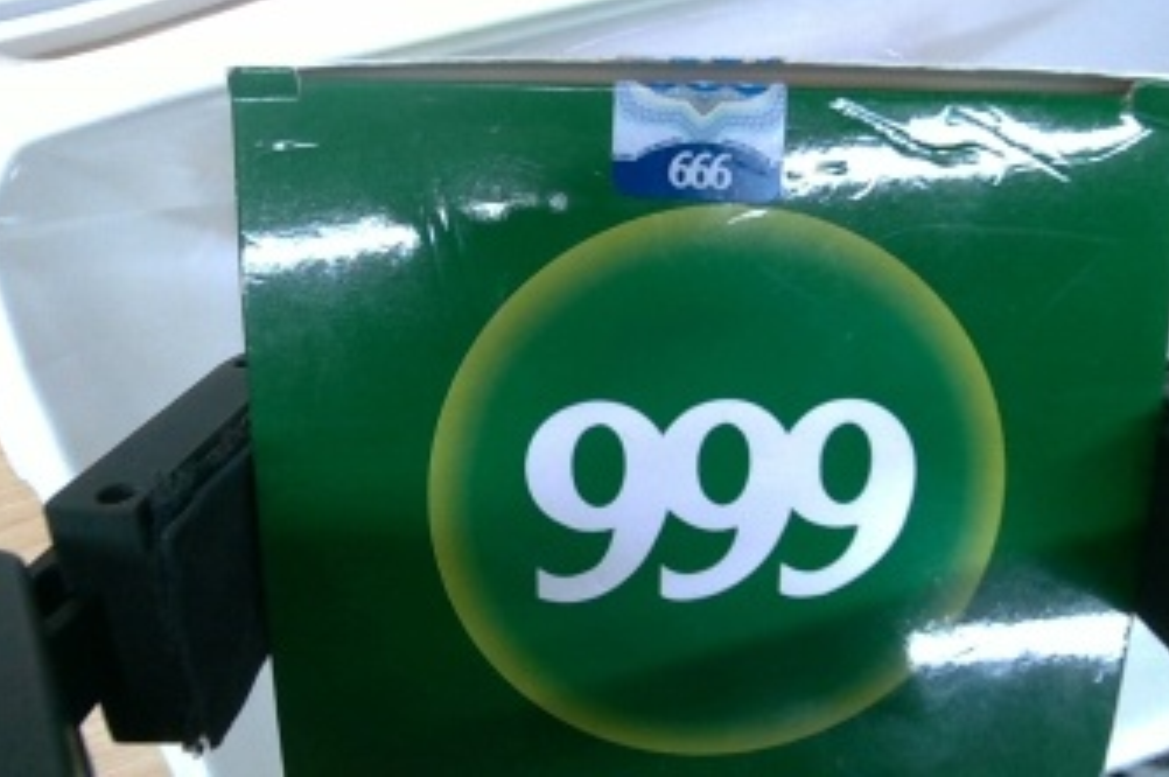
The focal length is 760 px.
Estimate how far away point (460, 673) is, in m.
0.076
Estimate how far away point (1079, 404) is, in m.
0.075
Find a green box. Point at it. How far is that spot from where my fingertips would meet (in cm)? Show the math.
Where the fingertips would meet: at (674, 407), depth: about 11.4 cm
Green box: at (708, 323), depth: about 7.1 cm
Ahead = object depth - fingertip depth = 7.1 - 11.4 = -4.3 cm
Right of the fingertips: about 0.0 cm
Down from the fingertips: about -1.1 cm
Distance = sqrt(ahead^2 + right^2 + down^2) = sqrt((-4.3)^2 + 0.0^2 + (-1.1)^2) = 4.4 cm
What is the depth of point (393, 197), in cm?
6.8
